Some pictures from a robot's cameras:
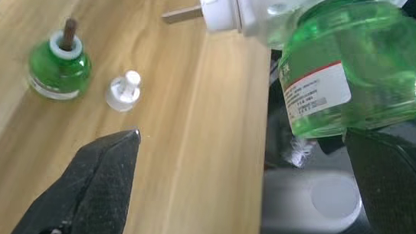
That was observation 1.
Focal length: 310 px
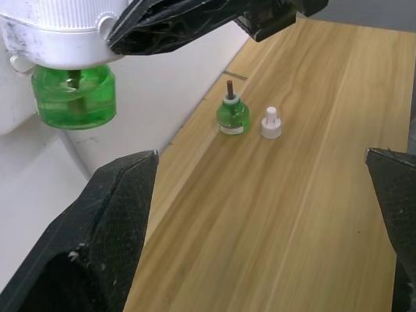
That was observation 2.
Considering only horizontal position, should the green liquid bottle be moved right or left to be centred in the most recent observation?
Right
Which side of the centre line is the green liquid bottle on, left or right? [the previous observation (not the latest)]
Right
